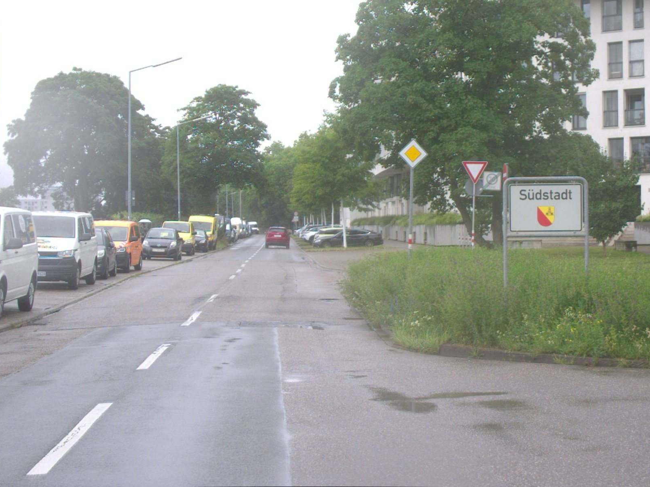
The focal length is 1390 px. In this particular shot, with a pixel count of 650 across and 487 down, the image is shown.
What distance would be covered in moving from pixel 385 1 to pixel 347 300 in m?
28.7

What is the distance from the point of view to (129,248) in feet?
153

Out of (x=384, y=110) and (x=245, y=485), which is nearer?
(x=245, y=485)

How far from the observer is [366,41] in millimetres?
57349

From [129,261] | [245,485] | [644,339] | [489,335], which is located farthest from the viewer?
[129,261]

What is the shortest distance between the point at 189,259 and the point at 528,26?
18.1 m

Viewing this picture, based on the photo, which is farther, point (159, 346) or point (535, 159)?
point (535, 159)

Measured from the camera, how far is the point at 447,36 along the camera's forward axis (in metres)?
54.7

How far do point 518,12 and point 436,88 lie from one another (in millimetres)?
4458

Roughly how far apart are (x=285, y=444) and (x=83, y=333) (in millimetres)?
11648

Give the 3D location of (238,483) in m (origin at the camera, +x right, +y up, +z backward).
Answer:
(-0.50, -1.38, -8.05)

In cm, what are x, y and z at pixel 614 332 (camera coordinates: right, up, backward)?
(316, -97, -1528)

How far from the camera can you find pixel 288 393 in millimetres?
12615

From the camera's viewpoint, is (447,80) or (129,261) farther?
(447,80)

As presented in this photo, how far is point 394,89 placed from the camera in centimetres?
5412

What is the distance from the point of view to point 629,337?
1515 centimetres

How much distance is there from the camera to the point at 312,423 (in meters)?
10.6

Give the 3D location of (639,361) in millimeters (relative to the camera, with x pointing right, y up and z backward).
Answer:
(3337, -1245, -14818)

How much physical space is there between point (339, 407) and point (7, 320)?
13.2m

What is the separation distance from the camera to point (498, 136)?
53.3m

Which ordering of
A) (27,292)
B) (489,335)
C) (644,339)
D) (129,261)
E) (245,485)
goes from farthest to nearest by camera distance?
(129,261) → (27,292) → (489,335) → (644,339) → (245,485)

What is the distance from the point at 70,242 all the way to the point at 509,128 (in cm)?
2423

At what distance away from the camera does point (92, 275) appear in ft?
117
